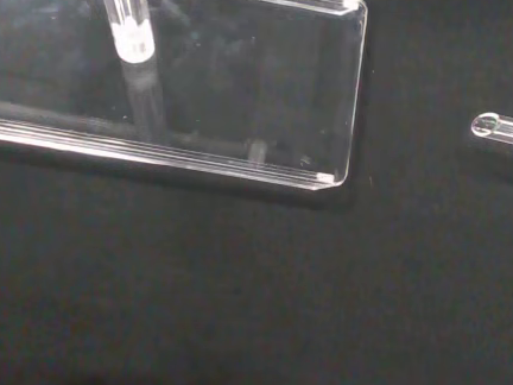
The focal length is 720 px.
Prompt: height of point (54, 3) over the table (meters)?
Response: Point (54, 3) is 0.000 meters above the table.

